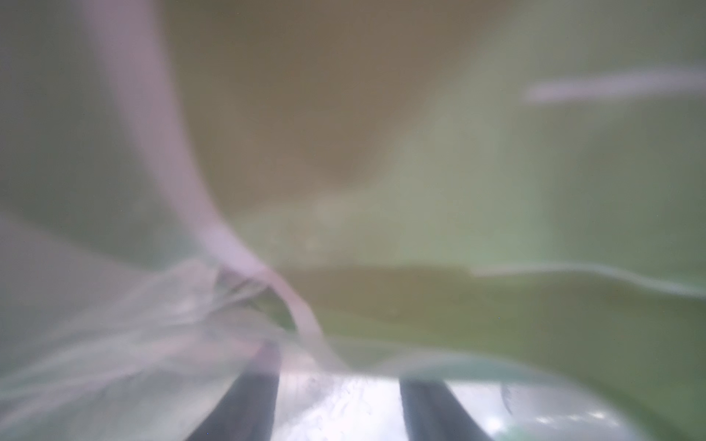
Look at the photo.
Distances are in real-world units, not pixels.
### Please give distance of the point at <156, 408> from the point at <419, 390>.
10.5 cm

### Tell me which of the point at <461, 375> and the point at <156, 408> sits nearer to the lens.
the point at <156, 408>

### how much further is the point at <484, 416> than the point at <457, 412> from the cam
9.0 cm

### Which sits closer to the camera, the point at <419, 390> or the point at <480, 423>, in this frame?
the point at <419, 390>

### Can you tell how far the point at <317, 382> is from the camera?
12.4 cm

